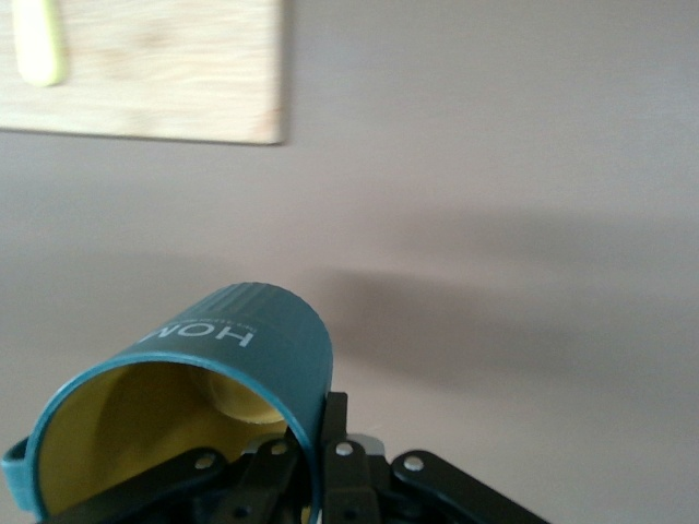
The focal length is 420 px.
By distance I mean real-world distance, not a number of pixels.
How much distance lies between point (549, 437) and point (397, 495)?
26.8 cm

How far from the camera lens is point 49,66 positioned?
0.910ft

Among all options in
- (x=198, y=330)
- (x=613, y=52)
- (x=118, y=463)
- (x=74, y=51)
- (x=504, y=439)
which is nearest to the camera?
(x=198, y=330)

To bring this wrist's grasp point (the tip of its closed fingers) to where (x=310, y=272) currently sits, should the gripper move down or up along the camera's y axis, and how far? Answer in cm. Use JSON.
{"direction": "up", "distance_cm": 5.3}

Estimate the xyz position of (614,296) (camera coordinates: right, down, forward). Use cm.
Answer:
(18.1, 2.3, 28.9)

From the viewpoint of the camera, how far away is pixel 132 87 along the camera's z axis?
0.907 feet

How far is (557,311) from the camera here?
29.7 centimetres

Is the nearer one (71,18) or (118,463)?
(118,463)

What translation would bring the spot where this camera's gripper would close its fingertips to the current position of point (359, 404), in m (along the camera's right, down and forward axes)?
(0.017, 0.052, 0.171)

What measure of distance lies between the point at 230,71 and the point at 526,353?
28.0 cm

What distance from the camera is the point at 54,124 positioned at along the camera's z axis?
0.291 meters

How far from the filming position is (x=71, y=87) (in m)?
0.282

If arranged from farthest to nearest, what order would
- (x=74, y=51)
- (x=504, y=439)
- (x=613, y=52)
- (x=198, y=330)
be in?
(x=504, y=439), (x=74, y=51), (x=613, y=52), (x=198, y=330)

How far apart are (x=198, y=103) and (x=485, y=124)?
0.613 feet

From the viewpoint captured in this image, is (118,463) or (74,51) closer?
(118,463)

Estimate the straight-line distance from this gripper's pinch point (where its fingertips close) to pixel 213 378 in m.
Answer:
0.057

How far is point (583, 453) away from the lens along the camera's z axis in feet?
1.058

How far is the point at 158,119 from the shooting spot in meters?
0.280

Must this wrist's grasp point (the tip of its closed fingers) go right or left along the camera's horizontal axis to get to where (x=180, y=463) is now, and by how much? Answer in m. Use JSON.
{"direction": "left", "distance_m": 0.034}

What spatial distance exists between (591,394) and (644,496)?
99mm

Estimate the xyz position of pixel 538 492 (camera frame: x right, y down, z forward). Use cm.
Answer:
(15.0, 18.4, 33.6)

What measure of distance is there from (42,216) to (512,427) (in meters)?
0.400

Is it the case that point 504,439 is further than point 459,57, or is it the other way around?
point 504,439

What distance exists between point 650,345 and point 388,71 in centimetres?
26.2

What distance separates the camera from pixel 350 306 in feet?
1.032

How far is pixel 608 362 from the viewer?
302 millimetres

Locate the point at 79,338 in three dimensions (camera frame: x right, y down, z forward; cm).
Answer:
(-22.9, 6.3, 35.1)
